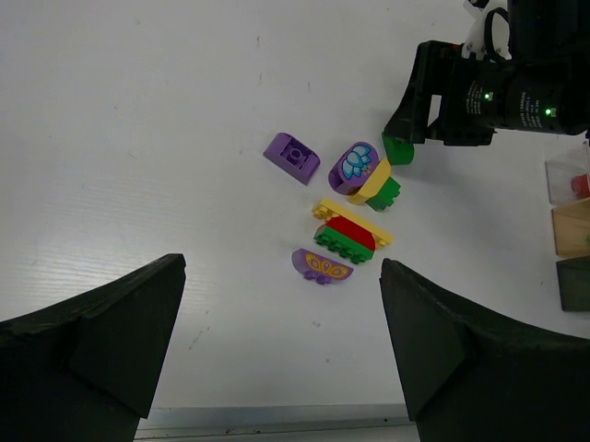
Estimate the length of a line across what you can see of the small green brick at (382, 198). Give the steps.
Real size ≈ 4.3 cm
Endpoints: (373, 208), (399, 183)
Size in the image = √((399 − 373)² + (208 − 183)²) = 36 px
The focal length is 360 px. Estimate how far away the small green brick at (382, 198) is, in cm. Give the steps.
Distance from the camera = focal length × real size / size in the image = 360 × 4.3 / 36 = 43.0 cm
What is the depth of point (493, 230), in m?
0.505
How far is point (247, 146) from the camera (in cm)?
42.0
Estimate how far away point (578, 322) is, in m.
0.512
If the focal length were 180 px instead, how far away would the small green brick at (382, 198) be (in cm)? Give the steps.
Distance from the camera = focal length × real size / size in the image = 180 × 4.3 / 36 = 21.5 cm
